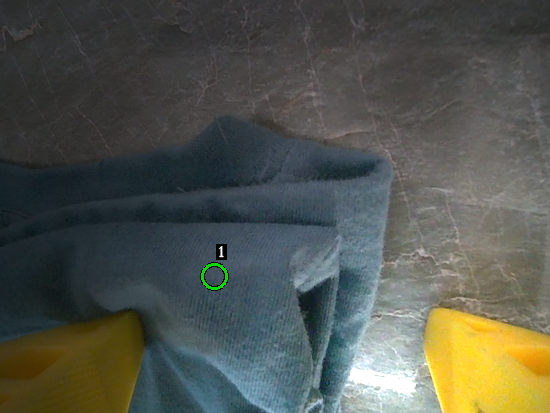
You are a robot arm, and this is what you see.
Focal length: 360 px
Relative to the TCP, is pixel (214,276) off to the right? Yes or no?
no
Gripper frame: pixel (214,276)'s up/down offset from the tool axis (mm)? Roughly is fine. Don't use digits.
up twenty-four millimetres
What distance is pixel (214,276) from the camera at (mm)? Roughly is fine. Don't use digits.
seventy-five millimetres
